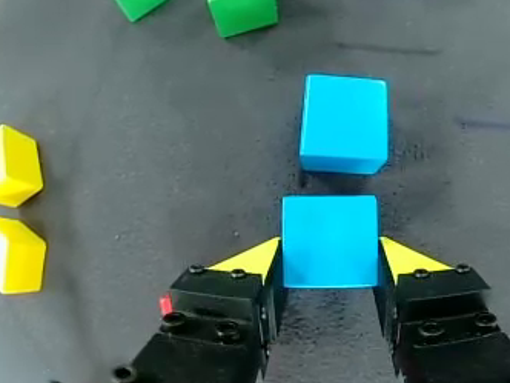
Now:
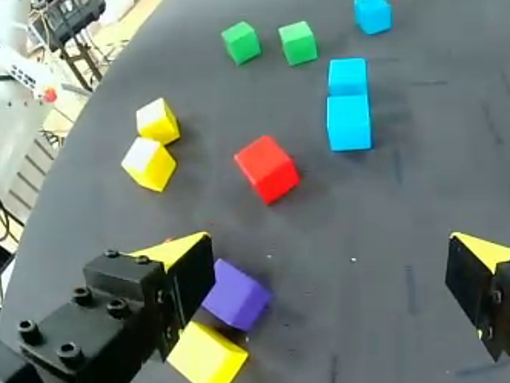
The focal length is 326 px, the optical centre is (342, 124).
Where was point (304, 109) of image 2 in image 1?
[246, 162]
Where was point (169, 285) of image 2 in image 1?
on the gripper
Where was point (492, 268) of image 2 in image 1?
on the gripper
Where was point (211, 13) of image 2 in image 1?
out of view
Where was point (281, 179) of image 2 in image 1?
hidden
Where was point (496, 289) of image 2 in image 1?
on the gripper
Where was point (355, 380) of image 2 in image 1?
out of view
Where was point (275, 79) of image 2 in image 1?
[192, 67]
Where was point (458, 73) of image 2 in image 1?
out of view
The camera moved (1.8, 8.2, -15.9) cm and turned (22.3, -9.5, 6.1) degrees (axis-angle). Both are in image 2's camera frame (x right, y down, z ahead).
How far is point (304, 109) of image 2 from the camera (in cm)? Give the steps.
Same point in image 1: (246, 162)
Lens distortion: small
With the camera's turn undone = (246, 162) rotated by (-22.3, 9.5, -6.1) degrees = (306, 309)
Parallax in y = 309 − 109 = 200 px
Pixels from centre = 309 − 124 = 185 px
Depth = (focal length × move down − pixels from centre × move ahead) / parallax = (326 × 8.2 − 185 × (-15.9)) / 200 = (2673.2 − (-2941.5)) / 200 = 5614.7 / 200 = 28.1 cm
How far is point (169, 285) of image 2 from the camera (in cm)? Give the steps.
Same point in image 1: it moves with the camera, so can't triangulate
Depth by eye ≈ 7.0 cm
